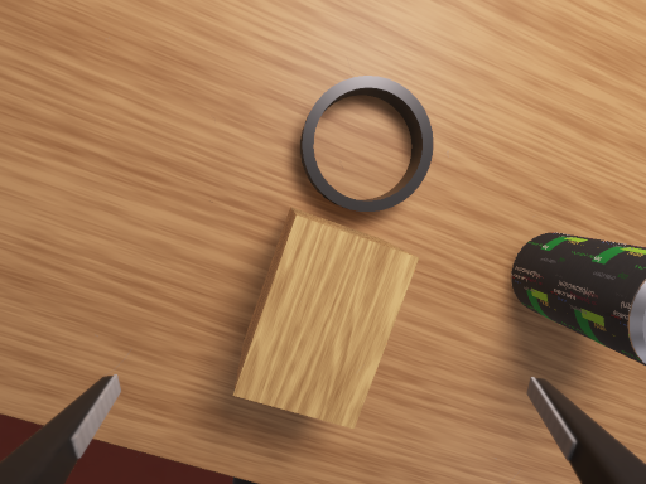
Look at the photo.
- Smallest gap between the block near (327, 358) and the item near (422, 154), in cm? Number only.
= 1.3
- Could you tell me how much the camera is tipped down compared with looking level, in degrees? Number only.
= 80
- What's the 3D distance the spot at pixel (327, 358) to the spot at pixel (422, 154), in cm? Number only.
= 15.3
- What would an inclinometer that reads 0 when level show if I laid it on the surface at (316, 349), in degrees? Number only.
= 0
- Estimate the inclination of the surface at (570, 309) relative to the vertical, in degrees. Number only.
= 0
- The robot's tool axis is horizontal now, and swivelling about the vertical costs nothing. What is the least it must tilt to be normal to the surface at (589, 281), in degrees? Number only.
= 0
